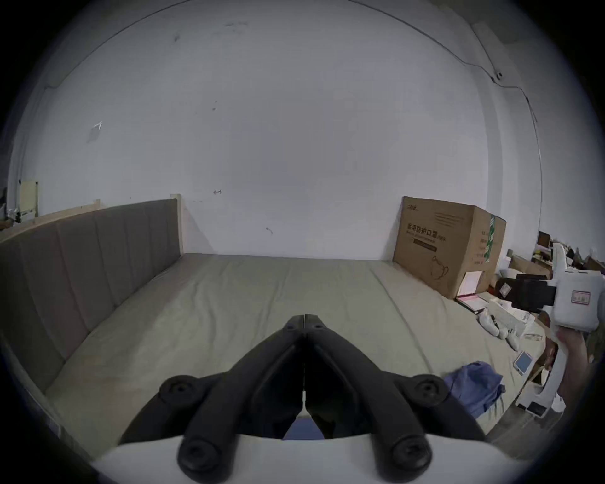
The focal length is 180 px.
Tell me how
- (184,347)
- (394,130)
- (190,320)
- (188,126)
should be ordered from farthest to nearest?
(394,130)
(188,126)
(190,320)
(184,347)

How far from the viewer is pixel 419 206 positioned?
100.5 cm

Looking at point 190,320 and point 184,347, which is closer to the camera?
point 184,347

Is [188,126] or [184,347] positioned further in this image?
[188,126]

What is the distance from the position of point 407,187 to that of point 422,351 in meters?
1.126

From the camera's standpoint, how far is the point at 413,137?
3.392 feet

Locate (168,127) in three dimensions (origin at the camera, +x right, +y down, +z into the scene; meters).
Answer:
(-0.885, -0.761, 0.790)

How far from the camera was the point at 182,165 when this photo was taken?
88.9cm

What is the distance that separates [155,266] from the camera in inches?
26.61

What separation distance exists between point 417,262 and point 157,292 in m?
1.405

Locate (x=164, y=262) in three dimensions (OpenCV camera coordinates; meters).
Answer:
(-0.732, 0.101, 0.759)

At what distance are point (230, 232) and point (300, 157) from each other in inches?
24.61

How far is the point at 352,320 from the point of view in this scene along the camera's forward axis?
0.557m

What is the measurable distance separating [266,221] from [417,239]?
3.216ft

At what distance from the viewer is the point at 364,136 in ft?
3.286

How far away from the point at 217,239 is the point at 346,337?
92.9cm

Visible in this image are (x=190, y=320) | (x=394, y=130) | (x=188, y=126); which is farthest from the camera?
(x=394, y=130)

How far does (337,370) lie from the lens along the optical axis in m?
0.060

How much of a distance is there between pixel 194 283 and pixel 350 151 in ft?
3.745

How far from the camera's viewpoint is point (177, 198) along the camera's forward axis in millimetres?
907

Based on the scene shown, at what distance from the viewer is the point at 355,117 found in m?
0.957

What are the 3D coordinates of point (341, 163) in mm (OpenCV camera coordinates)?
(244, -501, 1037)

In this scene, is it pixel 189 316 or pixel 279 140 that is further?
pixel 279 140
